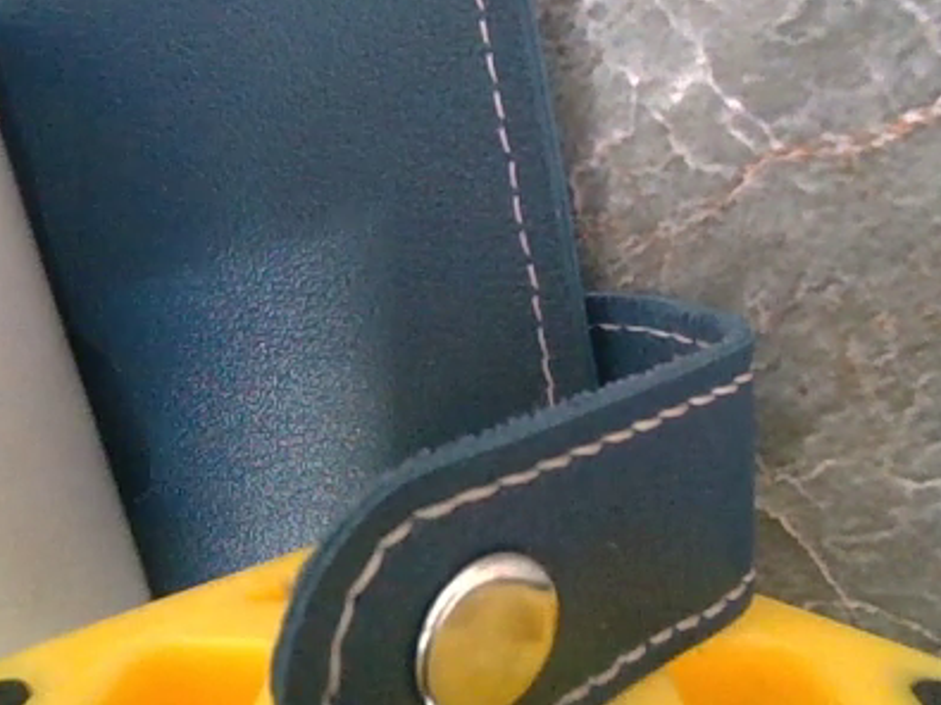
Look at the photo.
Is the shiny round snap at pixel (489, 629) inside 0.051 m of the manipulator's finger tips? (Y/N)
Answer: Y
